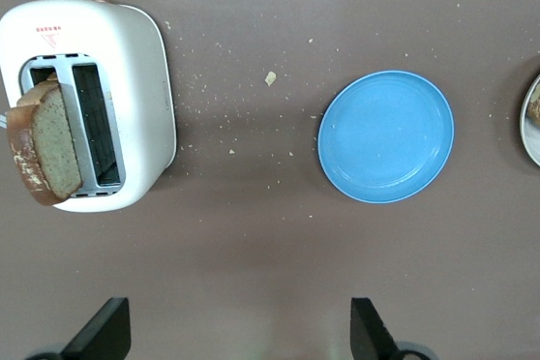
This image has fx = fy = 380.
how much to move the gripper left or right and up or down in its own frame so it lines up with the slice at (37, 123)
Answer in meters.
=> To center the slice at (37, 123) on the tool axis, the gripper moves 0.191 meters to the left and 0.083 meters up.
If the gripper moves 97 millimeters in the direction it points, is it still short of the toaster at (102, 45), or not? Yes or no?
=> yes
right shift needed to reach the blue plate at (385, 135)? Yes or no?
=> yes
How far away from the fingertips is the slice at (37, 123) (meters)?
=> approx 0.269 meters
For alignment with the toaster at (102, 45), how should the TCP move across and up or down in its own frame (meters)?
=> The in-plane displacement from the gripper axis to the toaster at (102, 45) amounts to 0.148 meters to the left and 0.159 meters up.
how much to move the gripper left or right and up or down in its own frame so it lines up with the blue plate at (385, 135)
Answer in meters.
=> To center the blue plate at (385, 135) on the tool axis, the gripper moves 0.189 meters to the right and 0.069 meters up.
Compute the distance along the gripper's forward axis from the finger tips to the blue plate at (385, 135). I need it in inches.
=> About 15.8 inches, forward only.
